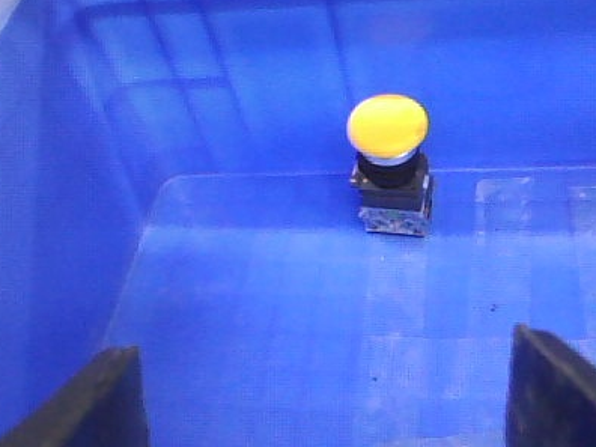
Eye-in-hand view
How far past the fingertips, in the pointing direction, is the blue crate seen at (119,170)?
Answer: Around 298 mm to go.
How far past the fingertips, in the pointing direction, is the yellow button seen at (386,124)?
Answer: Around 245 mm to go.
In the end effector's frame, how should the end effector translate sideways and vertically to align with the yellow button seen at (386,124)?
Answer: To line the gripper up with the yellow button seen at (386,124) in its own frame, it should move 31 mm right and 24 mm down.
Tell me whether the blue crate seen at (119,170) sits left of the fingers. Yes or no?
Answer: yes
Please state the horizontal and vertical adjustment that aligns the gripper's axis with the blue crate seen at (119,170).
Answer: To line the gripper up with the blue crate seen at (119,170) in its own frame, it should move 113 mm left and 66 mm down.
